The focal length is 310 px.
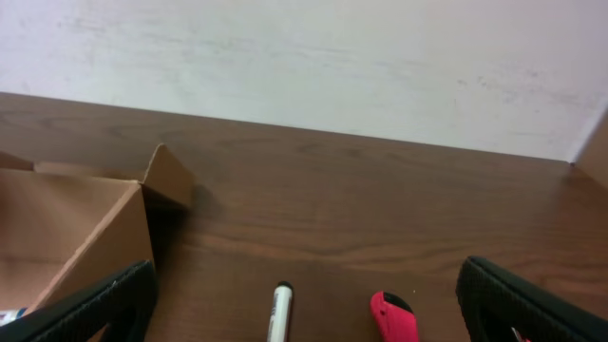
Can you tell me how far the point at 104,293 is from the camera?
0.076m

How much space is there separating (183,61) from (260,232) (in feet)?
1.251

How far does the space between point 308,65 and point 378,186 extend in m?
0.256

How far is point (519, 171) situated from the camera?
22.60 inches

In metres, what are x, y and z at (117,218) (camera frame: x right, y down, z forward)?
(-0.124, 0.033, 0.206)

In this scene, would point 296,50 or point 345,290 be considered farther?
point 296,50

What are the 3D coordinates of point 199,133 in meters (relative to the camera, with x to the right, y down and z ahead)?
(-0.182, -0.065, 0.553)

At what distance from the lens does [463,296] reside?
3.55 inches

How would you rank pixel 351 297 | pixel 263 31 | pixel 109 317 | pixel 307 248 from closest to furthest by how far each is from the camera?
pixel 109 317 → pixel 351 297 → pixel 307 248 → pixel 263 31

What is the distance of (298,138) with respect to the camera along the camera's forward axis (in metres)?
0.585

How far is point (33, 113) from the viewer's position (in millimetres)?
546

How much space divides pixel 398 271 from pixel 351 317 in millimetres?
82

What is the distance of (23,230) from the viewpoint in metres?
0.261

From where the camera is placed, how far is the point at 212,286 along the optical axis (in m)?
0.285

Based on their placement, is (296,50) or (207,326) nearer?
(207,326)

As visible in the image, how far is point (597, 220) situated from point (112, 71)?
85.1cm

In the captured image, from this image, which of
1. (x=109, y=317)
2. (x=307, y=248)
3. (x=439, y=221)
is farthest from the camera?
(x=439, y=221)

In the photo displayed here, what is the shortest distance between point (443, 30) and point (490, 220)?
0.324m

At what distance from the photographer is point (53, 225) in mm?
258

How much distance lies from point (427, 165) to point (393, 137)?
10.3 cm

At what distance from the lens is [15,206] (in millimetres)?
248

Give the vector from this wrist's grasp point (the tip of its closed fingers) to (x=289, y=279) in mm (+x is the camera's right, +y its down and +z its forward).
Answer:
(-12, 73, 208)

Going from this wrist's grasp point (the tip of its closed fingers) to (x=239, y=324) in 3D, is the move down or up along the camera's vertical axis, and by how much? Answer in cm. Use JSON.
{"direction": "down", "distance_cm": 9.5}

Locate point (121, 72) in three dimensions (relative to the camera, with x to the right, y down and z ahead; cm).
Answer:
(-34.1, -18.4, 57.8)

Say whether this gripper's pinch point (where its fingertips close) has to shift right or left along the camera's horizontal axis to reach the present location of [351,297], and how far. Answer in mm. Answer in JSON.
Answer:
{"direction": "right", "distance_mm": 48}

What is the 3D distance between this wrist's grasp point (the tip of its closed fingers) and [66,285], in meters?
0.142

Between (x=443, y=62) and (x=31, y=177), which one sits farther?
(x=443, y=62)
